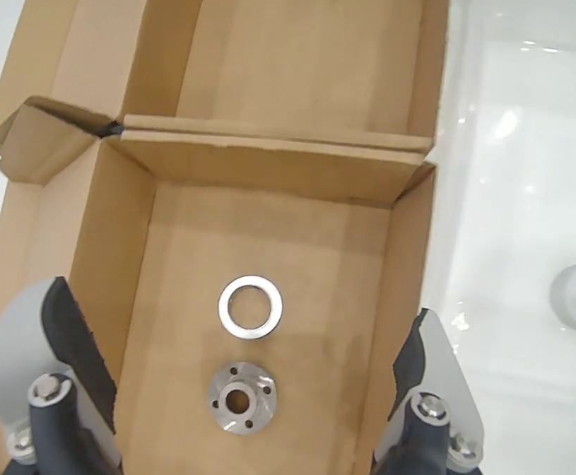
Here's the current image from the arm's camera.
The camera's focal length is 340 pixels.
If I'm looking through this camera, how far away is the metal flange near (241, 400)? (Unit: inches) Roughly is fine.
9 inches
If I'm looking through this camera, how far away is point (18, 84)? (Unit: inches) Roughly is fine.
15 inches
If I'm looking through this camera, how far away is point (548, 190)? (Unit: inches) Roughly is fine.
11 inches
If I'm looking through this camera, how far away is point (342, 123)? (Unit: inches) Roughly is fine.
12 inches
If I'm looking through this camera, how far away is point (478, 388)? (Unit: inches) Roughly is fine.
10 inches
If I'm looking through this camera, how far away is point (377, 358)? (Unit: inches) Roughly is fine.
10 inches
